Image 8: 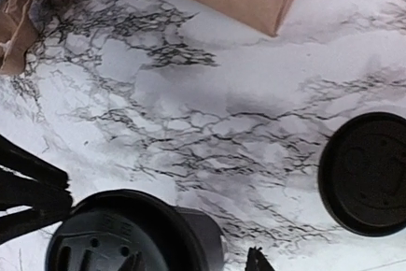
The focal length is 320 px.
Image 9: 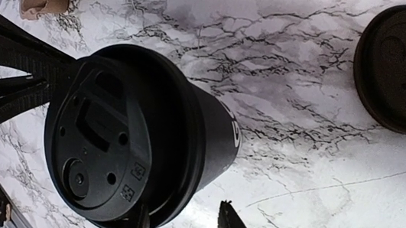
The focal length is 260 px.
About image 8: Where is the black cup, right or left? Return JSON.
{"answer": "left"}
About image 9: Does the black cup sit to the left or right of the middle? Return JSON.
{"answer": "left"}
